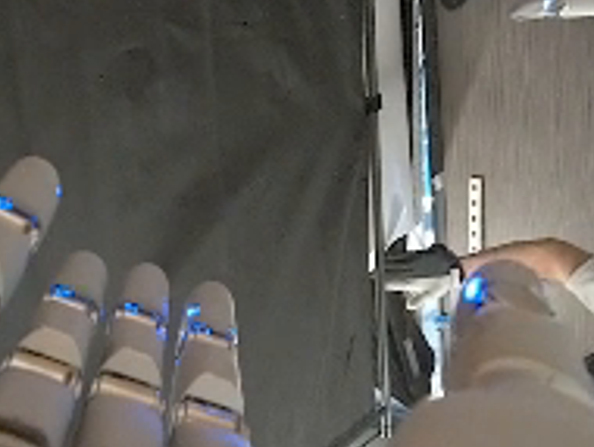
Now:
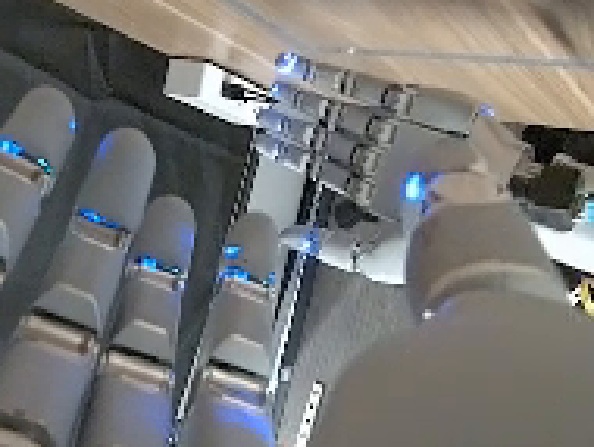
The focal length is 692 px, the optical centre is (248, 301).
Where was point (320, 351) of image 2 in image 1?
[467, 142]
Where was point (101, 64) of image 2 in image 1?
out of view
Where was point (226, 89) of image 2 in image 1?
out of view
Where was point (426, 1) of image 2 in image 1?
out of view
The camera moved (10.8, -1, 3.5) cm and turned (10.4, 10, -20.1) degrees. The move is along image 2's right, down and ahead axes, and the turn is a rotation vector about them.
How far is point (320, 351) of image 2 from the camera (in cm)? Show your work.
Match in image 1: (467, 142)
Lens distortion: small, but non-square pixels can throw off triangulation
Estimated depth ≈ 215.7 cm
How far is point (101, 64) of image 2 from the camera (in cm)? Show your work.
Match in image 1: out of view, so can't triangulate
Estimated depth ≈ 90.9 cm
